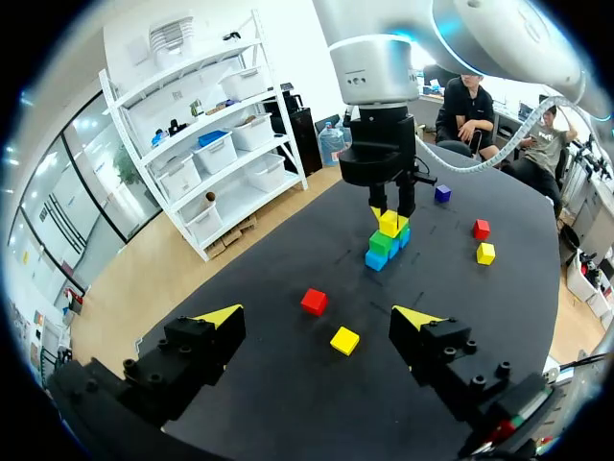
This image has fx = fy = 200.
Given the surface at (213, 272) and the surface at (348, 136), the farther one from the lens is the surface at (348, 136).
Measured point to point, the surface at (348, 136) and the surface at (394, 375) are 6.9 ft apart.
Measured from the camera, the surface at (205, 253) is 4.9 ft away.
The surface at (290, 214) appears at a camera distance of 5.5 ft.
